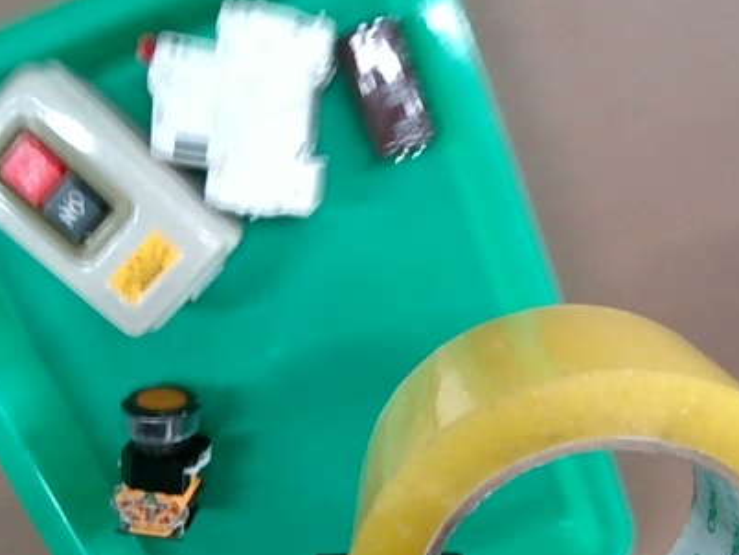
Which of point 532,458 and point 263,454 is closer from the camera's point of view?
point 532,458

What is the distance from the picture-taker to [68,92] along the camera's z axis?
282mm

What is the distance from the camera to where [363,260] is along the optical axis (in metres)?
0.331

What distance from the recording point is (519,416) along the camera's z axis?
129 millimetres

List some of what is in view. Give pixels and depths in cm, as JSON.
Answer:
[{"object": "tape", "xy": [609, 486], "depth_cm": 31.8}, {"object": "push button", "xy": [159, 464], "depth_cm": 32.9}]

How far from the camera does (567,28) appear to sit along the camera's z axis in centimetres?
30.9

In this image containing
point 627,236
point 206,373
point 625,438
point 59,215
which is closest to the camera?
point 625,438

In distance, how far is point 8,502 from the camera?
1.217 ft

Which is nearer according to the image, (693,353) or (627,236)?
(693,353)

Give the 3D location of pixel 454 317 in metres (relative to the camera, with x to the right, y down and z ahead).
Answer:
(0.041, 0.019, 0.334)

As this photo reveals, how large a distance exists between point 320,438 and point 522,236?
141mm

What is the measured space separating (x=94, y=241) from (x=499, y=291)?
0.172 meters

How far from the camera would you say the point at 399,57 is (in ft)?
0.948

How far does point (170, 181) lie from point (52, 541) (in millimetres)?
184

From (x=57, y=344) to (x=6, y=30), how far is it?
0.454 ft

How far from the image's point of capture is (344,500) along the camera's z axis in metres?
0.357

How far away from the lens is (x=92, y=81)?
1.049 ft

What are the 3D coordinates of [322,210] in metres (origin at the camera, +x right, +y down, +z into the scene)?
(-0.020, -0.030, 0.328)
